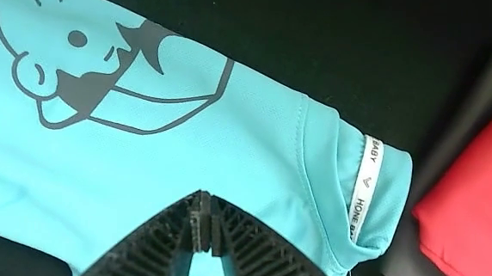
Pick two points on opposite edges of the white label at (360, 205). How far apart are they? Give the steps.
Physical span ≈ 6.0 cm
Endpoints: (353, 241), (375, 139)
Span in pixels = √((375 - 353)² + (241 - 139)²) = 104 px
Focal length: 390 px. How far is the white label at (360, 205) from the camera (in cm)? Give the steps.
Depth = focal length × physical span / span in pixels = 390 × 6.0 / 104 = 22.5 cm
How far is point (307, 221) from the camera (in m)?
0.233
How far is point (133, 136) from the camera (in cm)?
22.7
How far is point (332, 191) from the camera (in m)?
0.225
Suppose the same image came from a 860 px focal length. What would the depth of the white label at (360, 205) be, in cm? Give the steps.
Depth = focal length × physical span / span in pixels = 860 × 6.0 / 104 = 49.6 cm
